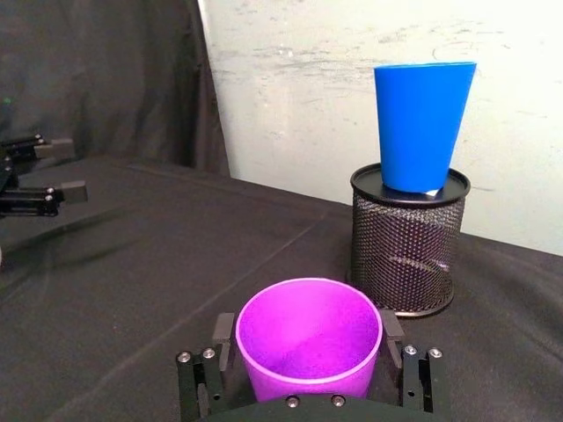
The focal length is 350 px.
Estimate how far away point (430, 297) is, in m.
0.25
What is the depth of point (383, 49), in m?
0.61
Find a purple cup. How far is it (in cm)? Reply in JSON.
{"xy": [310, 333], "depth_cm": 17.0}
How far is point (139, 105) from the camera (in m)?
0.81
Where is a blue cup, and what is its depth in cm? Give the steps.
Pixel: (420, 97)
Edge pixels: (425, 64), (425, 192)
Size in pixels = 192 - 64 = 128 px
True size ~ 8.3 cm
Distance = focal length * true size / size in pixels = 350 * 8.3 / 128 = 22.7 cm
